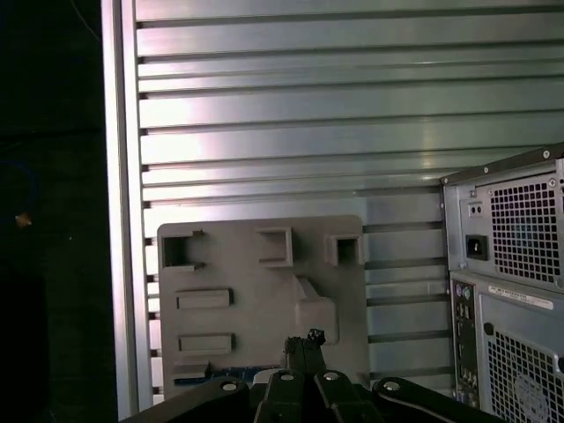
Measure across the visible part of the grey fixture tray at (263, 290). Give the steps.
Physical size: about 21.9 cm
Edge pixels: (159, 311), (366, 300)
Apparent size = sqrt((366 - 159)^2 + (311 - 300)^2) = 207 px
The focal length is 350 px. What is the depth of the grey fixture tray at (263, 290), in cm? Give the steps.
Depth = focal length * physical size / apparent size = 350 * 21.9 / 207 = 37.0 cm
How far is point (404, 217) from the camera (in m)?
0.381
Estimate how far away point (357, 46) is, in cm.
38.6
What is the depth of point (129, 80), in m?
0.379
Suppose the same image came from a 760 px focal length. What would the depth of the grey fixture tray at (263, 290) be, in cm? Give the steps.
Depth = focal length * physical size / apparent size = 760 * 21.9 / 207 = 80.4 cm
